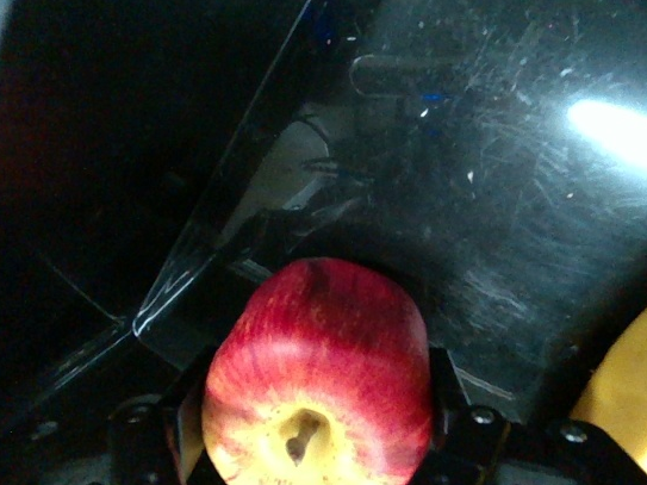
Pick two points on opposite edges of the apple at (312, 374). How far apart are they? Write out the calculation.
True size ≈ 6.3 cm
Edge pixels: (207, 374), (429, 374)
Size in pixels = 429 - 207 = 222 px
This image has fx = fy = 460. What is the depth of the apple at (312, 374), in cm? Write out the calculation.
Depth = focal length × true size / size in pixels = 460 × 6.3 / 222 = 13.1 cm
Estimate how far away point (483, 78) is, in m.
0.15
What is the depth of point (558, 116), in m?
0.15
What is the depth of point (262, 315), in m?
0.13
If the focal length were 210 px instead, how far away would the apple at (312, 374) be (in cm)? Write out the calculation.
Depth = focal length × true size / size in pixels = 210 × 6.3 / 222 = 6.0 cm
